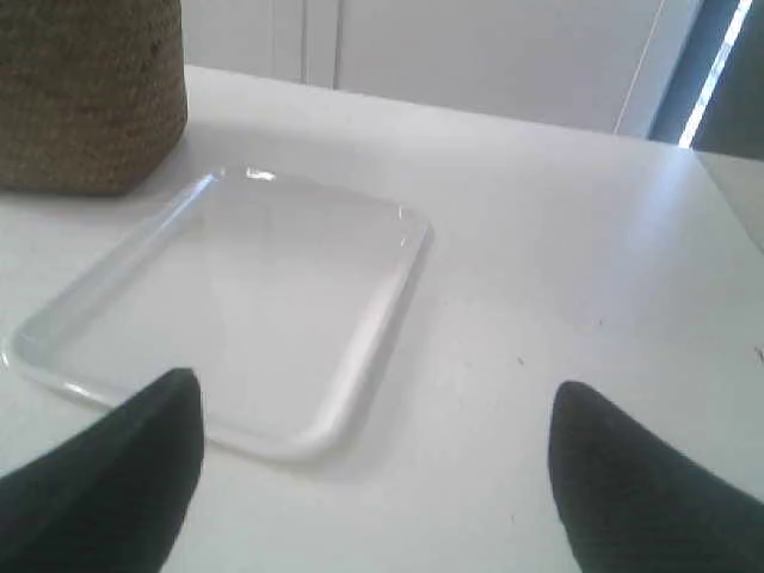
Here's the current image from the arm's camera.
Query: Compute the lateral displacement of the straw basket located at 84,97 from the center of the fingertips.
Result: left: 201 millimeters
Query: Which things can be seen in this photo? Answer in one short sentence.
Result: A white tray and part of a brown woven basket sit on a white surface, with two dark gripper fingers in front.
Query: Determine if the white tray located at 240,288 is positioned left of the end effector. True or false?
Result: true
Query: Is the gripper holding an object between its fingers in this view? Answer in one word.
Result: No
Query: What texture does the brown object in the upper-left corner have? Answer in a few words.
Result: Coarse, woven texture
